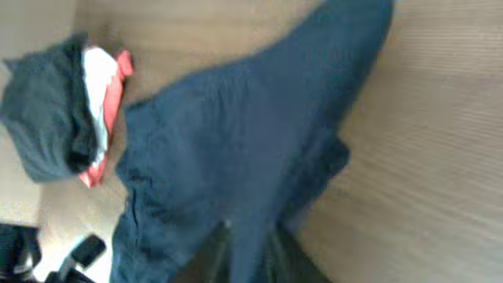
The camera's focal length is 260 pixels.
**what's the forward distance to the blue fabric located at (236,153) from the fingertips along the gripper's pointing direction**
16.1 centimetres

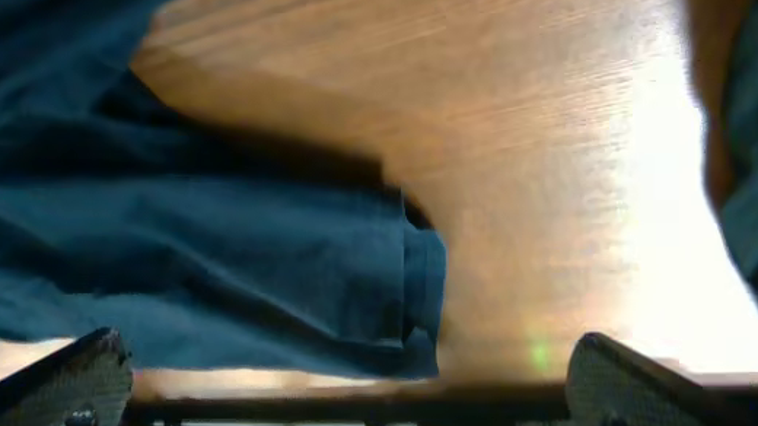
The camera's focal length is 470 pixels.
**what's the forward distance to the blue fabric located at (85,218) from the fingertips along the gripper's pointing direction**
20.0 centimetres

